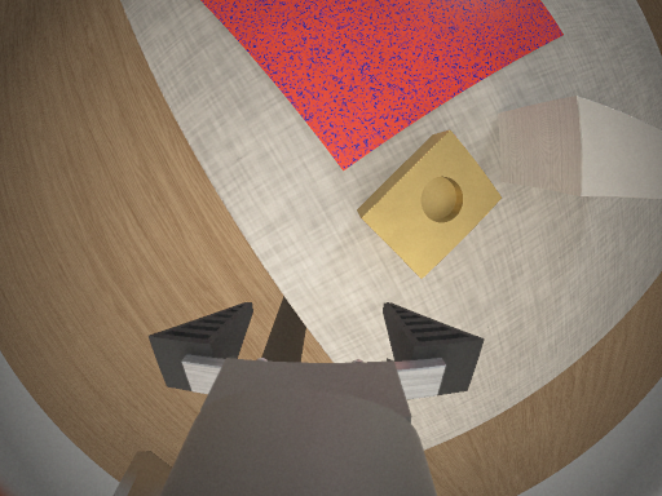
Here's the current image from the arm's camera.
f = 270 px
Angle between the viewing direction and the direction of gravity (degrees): 17 deg
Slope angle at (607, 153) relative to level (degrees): 0 deg
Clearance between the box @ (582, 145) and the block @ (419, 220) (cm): 3 centimeters
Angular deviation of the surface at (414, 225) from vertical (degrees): 90 deg
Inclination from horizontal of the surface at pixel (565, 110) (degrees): 90 deg
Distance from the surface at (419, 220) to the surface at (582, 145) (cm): 13 centimeters
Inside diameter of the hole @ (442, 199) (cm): 3 centimeters
